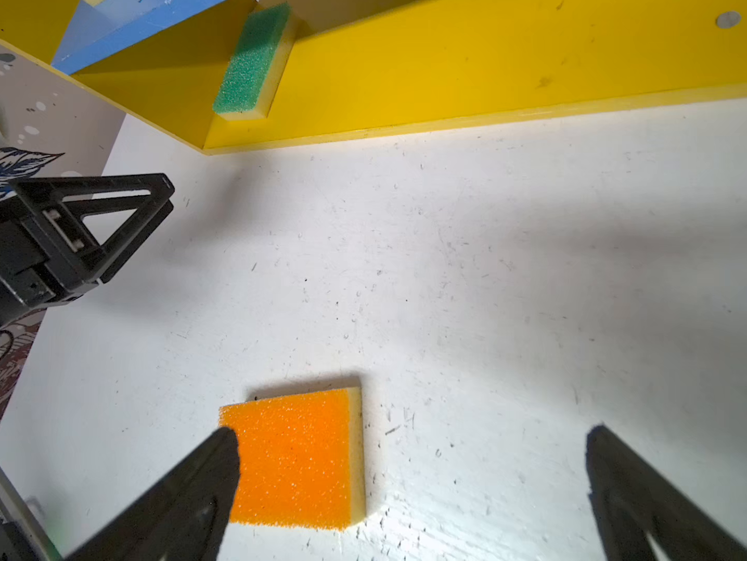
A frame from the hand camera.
Query: Which way in the image should the yellow underside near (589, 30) be dragged so it ends up nearer the green-topped sponge near (259, 58), right or left?
Result: left
Query: A bar sliding in from the right side of the image would reach which one last, the green-topped sponge near (259, 58) or the yellow underside?
Result: the green-topped sponge
Query: If a radar at the camera scanned the scene, which of the green-topped sponge near (259, 58) or the yellow underside would give the shorter echo delay?
Result: the yellow underside
Query: Moving straight from the camera at a steady speed, which of the yellow underside or the green-topped sponge near (259, 58) would be reached sooner?
Result: the yellow underside
